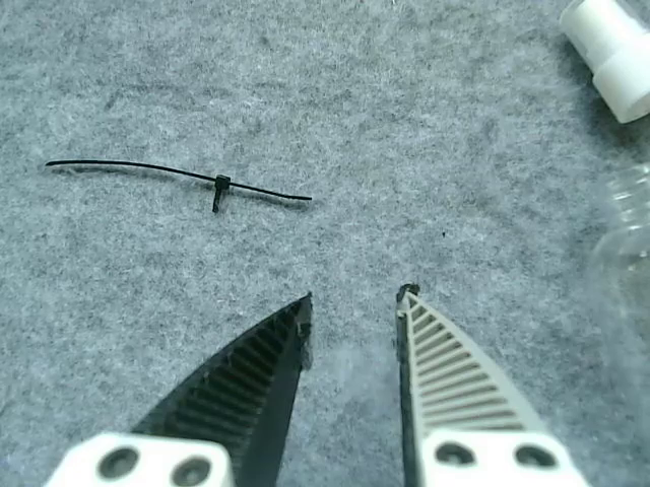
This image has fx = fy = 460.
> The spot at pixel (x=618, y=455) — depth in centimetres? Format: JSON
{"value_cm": 14.2}
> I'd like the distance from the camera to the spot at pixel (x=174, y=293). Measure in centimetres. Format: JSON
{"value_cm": 17.2}
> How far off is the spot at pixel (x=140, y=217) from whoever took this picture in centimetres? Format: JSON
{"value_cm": 17.8}
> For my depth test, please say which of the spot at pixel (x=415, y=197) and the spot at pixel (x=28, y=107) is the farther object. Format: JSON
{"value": "spot at pixel (x=28, y=107)"}
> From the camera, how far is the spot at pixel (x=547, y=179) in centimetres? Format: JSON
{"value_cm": 15.5}
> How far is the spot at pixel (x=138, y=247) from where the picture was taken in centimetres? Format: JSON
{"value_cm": 17.7}
